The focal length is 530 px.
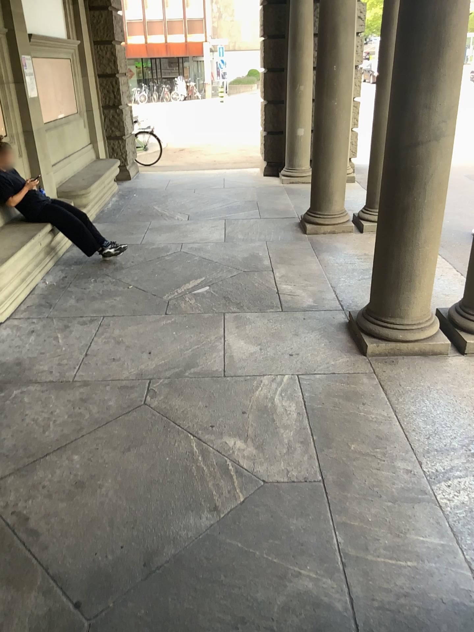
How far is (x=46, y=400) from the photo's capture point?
3279 millimetres

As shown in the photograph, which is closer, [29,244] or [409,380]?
[409,380]

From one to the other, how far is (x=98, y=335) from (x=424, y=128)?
8.86ft

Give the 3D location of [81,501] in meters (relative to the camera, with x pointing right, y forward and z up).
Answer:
(-0.73, 2.50, -0.91)

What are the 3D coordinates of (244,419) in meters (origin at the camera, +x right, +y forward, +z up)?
(0.05, 3.06, -0.64)

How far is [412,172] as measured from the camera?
10.8 ft

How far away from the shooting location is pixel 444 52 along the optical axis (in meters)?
2.99

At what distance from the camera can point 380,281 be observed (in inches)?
142

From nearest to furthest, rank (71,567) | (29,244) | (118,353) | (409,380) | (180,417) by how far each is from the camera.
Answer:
(71,567) < (180,417) < (409,380) < (118,353) < (29,244)

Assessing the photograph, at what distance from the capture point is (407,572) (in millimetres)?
2119

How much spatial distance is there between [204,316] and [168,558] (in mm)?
2368

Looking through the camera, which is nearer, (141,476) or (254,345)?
(141,476)

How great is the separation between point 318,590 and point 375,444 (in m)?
0.96

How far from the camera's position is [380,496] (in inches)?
98.2

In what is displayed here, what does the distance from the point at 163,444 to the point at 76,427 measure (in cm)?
54

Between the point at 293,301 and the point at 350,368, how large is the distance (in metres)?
1.17

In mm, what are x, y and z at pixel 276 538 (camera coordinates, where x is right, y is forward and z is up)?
(176, 2287, -995)

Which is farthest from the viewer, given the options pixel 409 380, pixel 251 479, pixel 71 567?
pixel 409 380

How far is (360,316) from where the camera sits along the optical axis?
3766 mm

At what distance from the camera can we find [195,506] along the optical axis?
2461mm

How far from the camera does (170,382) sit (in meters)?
3.44

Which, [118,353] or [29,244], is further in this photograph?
[29,244]

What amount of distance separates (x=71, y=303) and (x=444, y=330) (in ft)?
10.1
